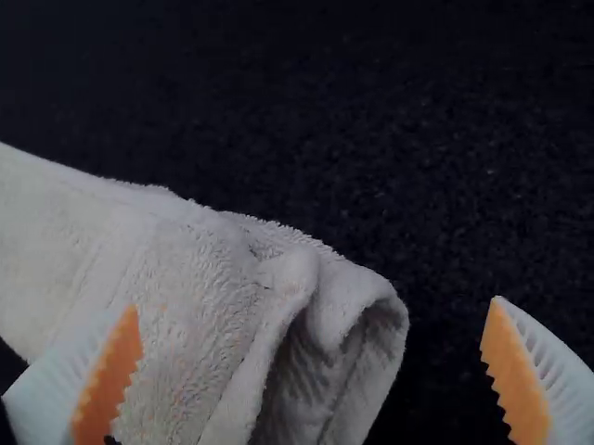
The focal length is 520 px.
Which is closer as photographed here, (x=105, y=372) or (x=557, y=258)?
(x=105, y=372)

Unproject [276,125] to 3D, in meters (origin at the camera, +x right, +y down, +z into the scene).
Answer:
(-0.010, -0.040, 0.192)

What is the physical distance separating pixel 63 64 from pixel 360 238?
8.81 inches

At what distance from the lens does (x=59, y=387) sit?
0.292ft

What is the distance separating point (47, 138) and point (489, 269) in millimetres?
228

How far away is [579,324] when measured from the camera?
13.0 centimetres

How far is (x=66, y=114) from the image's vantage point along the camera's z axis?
0.25 m

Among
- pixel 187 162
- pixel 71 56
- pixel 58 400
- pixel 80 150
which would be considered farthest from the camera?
pixel 71 56

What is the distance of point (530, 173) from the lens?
0.499 ft

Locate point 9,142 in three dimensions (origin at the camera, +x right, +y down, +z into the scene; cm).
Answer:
(-18.1, -5.5, 26.1)

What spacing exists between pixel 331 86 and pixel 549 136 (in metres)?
0.09

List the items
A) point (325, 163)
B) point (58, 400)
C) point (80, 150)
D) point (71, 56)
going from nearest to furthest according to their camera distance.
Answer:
point (58, 400)
point (325, 163)
point (80, 150)
point (71, 56)

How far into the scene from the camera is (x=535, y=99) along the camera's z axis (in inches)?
6.31

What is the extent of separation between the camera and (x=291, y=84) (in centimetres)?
19.7

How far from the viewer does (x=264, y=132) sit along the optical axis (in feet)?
0.63

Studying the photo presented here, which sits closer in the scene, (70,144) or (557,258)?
(557,258)

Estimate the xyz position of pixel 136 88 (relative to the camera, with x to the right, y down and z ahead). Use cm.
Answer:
(-8.2, -7.0, 23.0)

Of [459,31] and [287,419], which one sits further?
[459,31]

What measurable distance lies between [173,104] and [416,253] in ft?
0.42

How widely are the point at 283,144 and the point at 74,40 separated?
188 millimetres

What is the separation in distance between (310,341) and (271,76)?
11.9 cm

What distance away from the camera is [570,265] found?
138 millimetres

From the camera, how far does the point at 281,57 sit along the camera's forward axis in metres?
0.20
